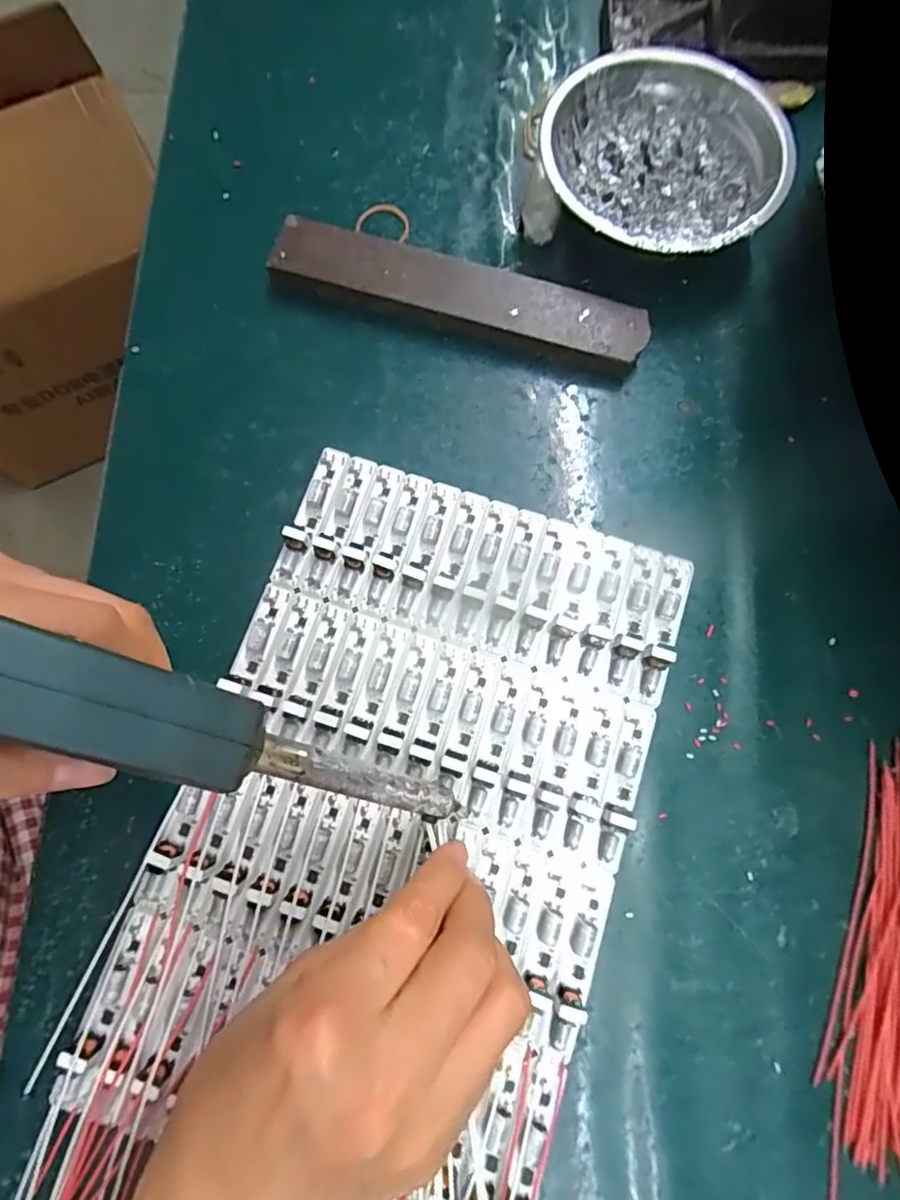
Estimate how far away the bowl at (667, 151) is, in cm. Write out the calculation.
Opposite edges: (537, 147), (796, 147)
Physical span ≈ 14.3 cm
Span in the image = 796 - 537 = 259 px
Focal length ≈ 570 px
Depth = focal length × physical span / span in the image = 570 × 14.3 / 259 = 31.5 cm
